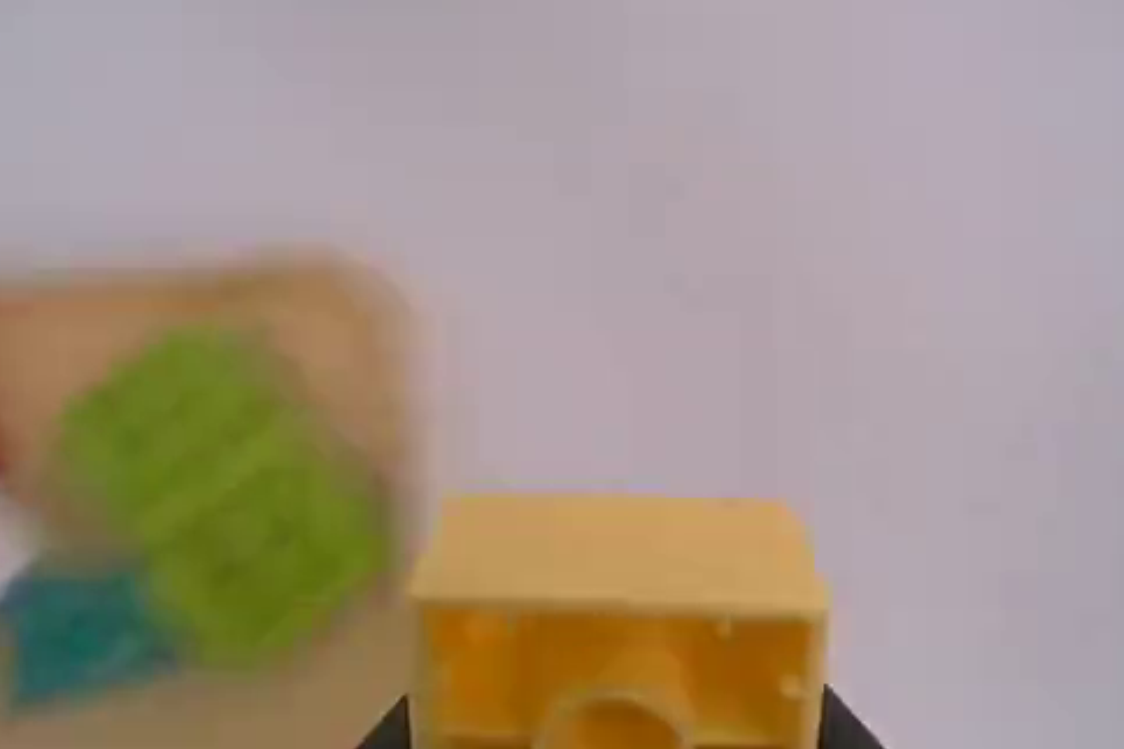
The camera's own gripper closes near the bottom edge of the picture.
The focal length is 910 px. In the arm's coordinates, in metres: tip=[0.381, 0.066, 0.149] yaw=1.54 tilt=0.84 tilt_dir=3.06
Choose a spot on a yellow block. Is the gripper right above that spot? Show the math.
Yellow block: at (620, 557)
Where the gripper would land: (615, 724)
Gap right in the image ≈ 0.000 m
Gap up in the image ≈ 0.013 m
Image right, in the arm's axes = (cos(yaw), sin(yaw)) = (cos(1.54), sin(1.54)) = (0.031, 1.000)
Image up, in the arm's axes = (-sin(yaw), cos(yaw)) = (-1.000, 0.031)
Move = gap right · image right + gap up · image up = 0.000 · (0.031, 1.000) + 0.013 · (-1.000, 0.031) = (-0.013, 0.000) m
Goal = tip + move = (0.381, 0.066) + (-0.013, 0.000) = (0.368, 0.066) m
Distance to move = √((-0.013)² + 0.000²) = 0.013 m
Lined up (within 0.02 m)? 0.013 < 0.02, so yes
